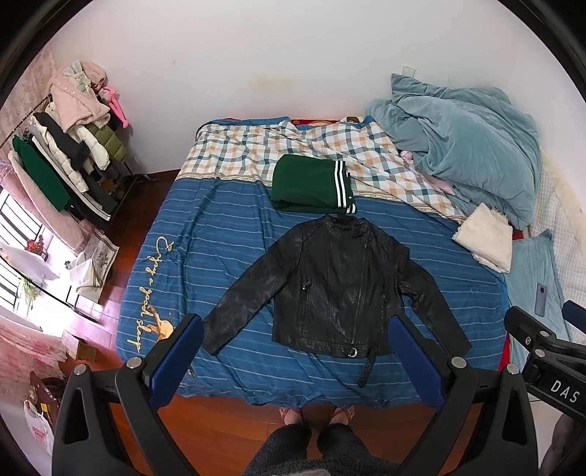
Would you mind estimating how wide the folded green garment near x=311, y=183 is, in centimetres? 32
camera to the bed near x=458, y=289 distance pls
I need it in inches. 26
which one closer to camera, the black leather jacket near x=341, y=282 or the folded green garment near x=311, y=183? black leather jacket
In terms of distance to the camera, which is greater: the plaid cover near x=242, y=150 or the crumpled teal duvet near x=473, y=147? plaid cover
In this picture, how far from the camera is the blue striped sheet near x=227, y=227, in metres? 0.84
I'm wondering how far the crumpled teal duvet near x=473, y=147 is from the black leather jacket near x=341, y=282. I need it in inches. 31
